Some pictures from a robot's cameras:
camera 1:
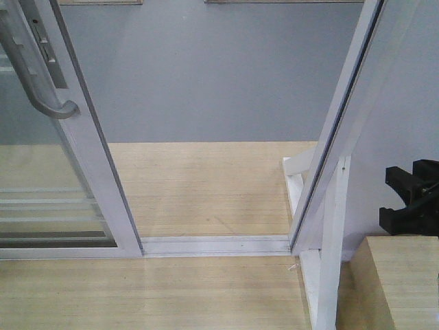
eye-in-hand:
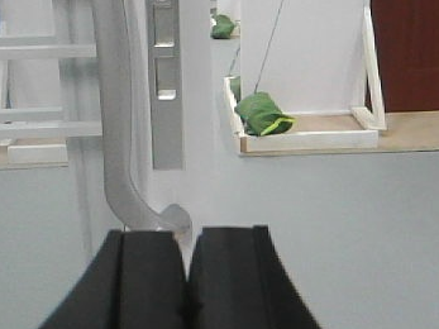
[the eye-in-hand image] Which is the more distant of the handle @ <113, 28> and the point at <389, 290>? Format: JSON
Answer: {"answer": "point at <389, 290>"}
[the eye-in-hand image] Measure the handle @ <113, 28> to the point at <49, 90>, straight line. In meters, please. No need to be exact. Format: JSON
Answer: {"answer_m": 0.11}
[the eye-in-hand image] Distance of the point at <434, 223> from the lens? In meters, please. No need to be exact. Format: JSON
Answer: {"answer_m": 2.17}
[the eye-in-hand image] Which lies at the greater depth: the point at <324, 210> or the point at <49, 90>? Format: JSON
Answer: {"answer": "point at <324, 210>"}
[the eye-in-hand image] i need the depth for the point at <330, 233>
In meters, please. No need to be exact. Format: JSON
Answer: {"answer_m": 2.12}
